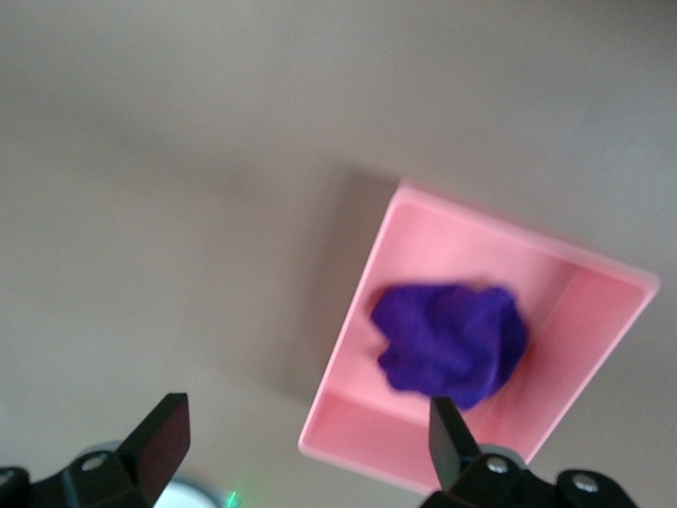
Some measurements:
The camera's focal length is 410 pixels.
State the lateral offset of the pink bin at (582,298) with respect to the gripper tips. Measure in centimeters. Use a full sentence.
The off-center distance of the pink bin at (582,298) from the gripper centerline is 26.7 cm right.
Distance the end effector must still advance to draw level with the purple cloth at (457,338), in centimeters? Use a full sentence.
Depth-wise, along the approach, the purple cloth at (457,338) lies in front of the fingers by 27.8 cm.
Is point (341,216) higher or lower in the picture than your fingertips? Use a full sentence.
In the picture, point (341,216) appears higher than the fingertips.
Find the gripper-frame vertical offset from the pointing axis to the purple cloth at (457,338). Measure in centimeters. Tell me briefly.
Shift 6.4 cm down.
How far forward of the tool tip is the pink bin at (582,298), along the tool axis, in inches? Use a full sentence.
Along the tool axis, the pink bin at (582,298) sits beyond the tool tip by 10.3 in.
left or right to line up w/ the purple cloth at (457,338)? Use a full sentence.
To grasp the purple cloth at (457,338), the jaws have to slide right.
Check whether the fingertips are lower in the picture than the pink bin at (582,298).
Yes.
